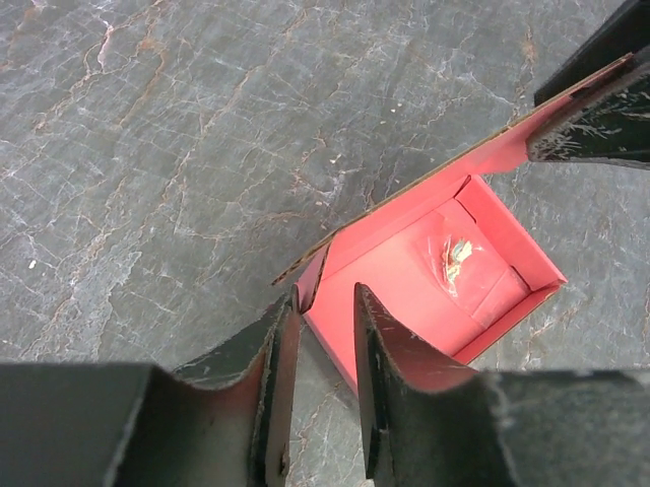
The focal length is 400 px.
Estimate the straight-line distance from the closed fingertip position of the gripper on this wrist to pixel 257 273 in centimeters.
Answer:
8.3

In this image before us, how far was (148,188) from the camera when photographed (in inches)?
9.14

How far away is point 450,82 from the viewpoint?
28.9 cm

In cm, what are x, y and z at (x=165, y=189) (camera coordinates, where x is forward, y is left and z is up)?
(23.3, 9.8, 3.3)

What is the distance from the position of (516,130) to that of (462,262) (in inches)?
3.80

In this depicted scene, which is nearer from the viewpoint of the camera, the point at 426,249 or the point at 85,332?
the point at 85,332

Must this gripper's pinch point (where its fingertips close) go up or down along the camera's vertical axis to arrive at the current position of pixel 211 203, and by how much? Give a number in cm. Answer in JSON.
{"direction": "up", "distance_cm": 4.4}

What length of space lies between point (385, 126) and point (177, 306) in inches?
6.83

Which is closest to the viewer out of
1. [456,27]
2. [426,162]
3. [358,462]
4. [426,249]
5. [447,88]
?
[358,462]

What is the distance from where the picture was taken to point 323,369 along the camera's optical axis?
209 millimetres

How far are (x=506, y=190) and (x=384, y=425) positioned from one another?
229 mm

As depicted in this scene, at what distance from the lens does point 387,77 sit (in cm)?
28.4

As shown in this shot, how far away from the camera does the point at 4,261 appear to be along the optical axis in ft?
0.683

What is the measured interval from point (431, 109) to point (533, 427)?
276 millimetres

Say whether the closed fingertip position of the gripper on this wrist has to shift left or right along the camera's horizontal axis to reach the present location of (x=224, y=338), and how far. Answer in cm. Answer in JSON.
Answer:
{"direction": "left", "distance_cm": 5.3}

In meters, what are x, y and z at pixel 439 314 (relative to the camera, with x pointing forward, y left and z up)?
(0.227, -0.061, -0.040)

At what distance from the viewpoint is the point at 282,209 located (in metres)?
0.238

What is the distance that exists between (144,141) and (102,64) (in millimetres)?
68

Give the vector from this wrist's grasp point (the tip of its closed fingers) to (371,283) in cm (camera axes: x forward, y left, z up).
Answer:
(7.8, -2.5, -0.3)

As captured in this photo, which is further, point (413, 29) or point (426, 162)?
point (413, 29)

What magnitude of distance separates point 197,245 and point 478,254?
0.546ft

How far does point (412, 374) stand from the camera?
7.1cm

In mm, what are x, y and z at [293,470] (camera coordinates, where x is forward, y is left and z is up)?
(191, 19, -109)

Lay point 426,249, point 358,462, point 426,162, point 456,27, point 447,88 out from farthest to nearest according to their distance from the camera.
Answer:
point 456,27 > point 447,88 > point 426,162 > point 426,249 > point 358,462

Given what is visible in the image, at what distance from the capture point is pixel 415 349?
8.8 cm

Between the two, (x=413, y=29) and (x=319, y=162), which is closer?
(x=319, y=162)

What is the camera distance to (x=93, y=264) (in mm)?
213
